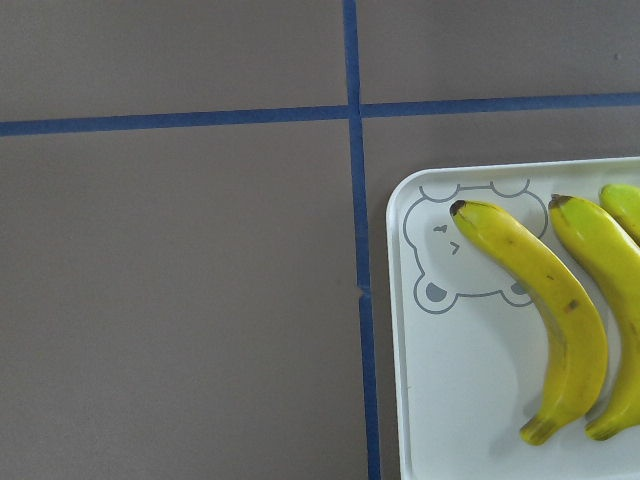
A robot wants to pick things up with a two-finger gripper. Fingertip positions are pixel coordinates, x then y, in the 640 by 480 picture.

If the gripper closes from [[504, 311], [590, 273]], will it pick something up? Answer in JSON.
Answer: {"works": false, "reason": "blocked"}

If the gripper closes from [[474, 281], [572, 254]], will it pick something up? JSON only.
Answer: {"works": false, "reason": "blocked"}

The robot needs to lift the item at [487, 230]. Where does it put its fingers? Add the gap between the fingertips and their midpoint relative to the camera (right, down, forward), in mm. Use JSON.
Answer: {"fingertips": [[509, 306], [584, 284]], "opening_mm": 62, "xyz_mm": [175, 41, 358]}

